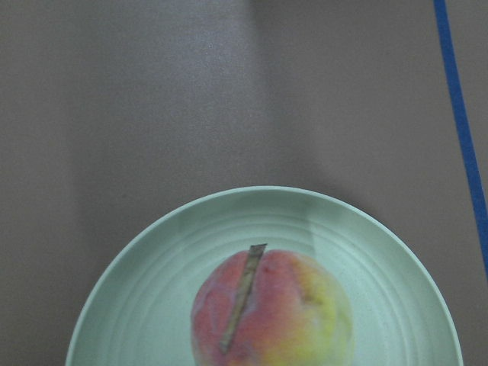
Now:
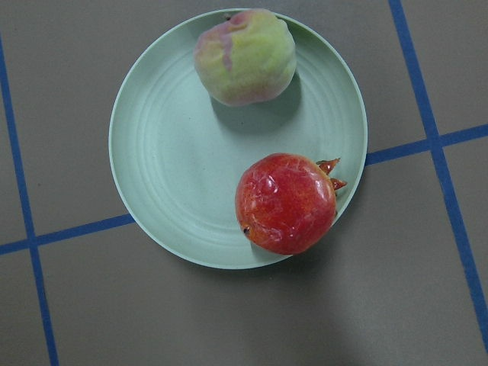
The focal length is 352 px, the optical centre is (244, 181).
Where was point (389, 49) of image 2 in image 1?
[470, 264]
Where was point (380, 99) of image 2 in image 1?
[458, 329]
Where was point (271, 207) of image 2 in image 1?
out of view
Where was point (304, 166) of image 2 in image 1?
out of view
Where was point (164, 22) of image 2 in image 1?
[173, 167]
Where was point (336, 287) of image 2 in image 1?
out of view
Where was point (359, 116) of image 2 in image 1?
out of view
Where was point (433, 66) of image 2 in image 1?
out of view
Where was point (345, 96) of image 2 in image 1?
[430, 336]
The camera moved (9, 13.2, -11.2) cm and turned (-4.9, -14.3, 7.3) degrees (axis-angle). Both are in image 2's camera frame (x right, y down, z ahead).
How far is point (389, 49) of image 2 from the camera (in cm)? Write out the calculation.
Same point in image 1: (470, 264)
Lens distortion: small
Corrected for the turn = (470, 264) rotated by (4.9, 14.3, -7.3) degrees = (626, 206)
Parallax in x = 626 - 389 = 237 px
Pixels from centre = 626 - 244 = 382 px
Depth = (focal length · move right - pixels from centre · move ahead) / parallax = (352 · 9 - 382 · (-11.2)) / 237 = (3168 - (-4278.4)) / 237 = 7446.4 / 237 = 31.4 cm
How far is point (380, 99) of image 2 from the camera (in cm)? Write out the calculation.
Same point in image 1: (458, 329)
Lens distortion: small
Corrected for the turn = (458, 329) rotated by (4.9, 14.3, -7.3) degrees = (613, 284)
Parallax in x = 613 - 380 = 233 px
Pixels from centre = 613 - 244 = 369 px
Depth = (focal length · move right - pixels from centre · move ahead) / parallax = (352 · 9 - 369 · (-11.2)) / 233 = (3168 - (-4132.8)) / 233 = 7300.8 / 233 = 31.3 cm
